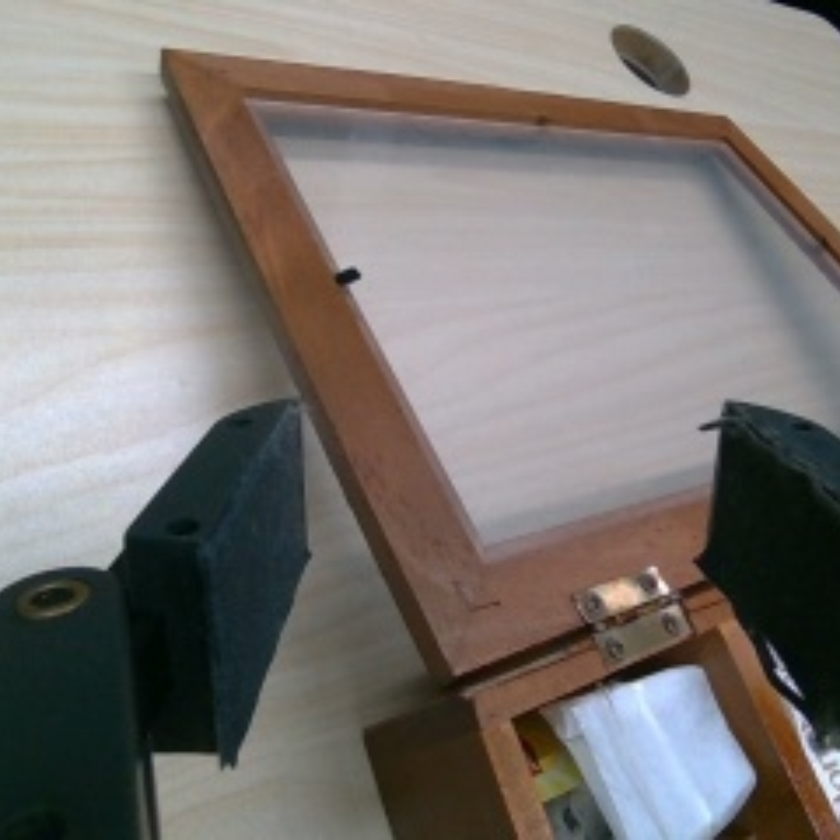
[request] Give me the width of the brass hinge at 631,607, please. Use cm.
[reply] 1.5 cm
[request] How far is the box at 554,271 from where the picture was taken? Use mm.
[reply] 271 mm
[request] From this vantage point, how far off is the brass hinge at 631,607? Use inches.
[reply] 6.0 in
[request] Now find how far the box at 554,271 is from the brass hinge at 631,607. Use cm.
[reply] 15.0 cm
